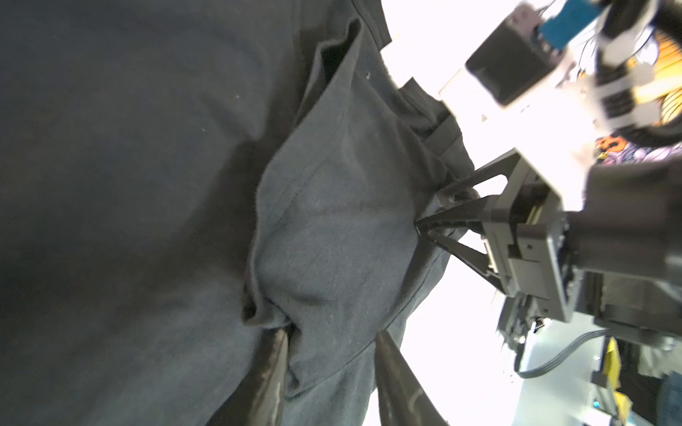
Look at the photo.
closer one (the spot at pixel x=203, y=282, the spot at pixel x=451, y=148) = the spot at pixel x=203, y=282
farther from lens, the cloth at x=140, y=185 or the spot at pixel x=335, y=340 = the spot at pixel x=335, y=340
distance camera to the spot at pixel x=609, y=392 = 0.630 m
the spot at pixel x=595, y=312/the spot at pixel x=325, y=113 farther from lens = the spot at pixel x=595, y=312
